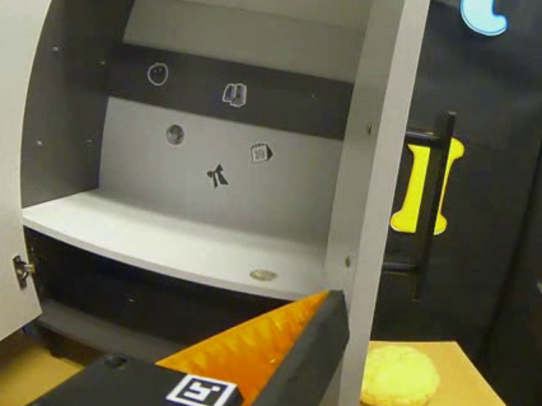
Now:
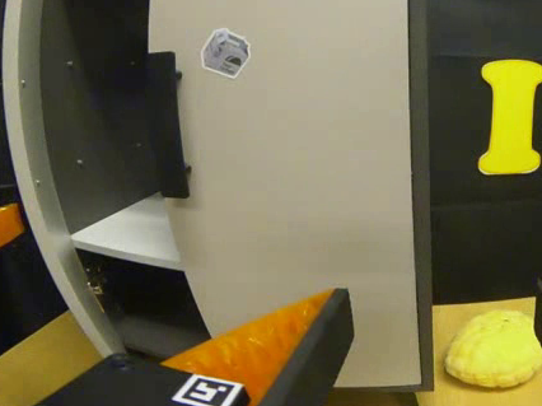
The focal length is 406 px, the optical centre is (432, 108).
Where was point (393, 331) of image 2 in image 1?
hidden
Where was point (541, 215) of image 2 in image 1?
[442, 274]
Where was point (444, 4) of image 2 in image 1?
hidden
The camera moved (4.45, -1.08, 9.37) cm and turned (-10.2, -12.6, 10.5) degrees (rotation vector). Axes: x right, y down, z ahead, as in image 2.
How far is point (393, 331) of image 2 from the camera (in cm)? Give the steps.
In image 1: hidden, so can't triangulate
Depth by eye ≈ 38.7 cm
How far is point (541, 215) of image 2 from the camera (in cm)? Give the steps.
In image 1: (442, 274)
Lens distortion: too large to triangulate
Depth by eye ≈ 101.7 cm
